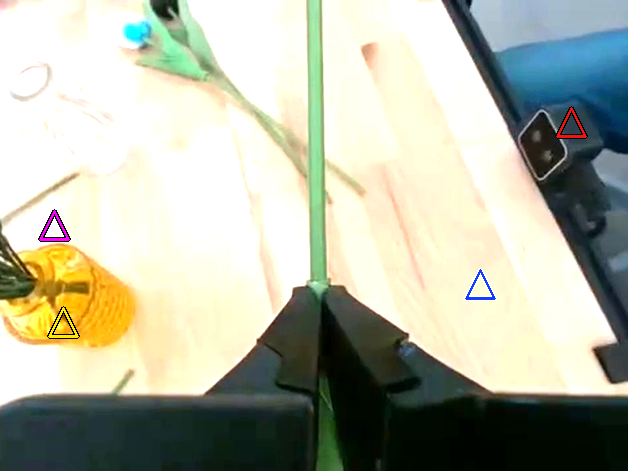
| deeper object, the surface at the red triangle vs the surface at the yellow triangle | the surface at the red triangle |
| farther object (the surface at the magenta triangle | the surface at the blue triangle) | the surface at the magenta triangle |
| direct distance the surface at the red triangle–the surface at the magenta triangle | 44.1 centimeters |
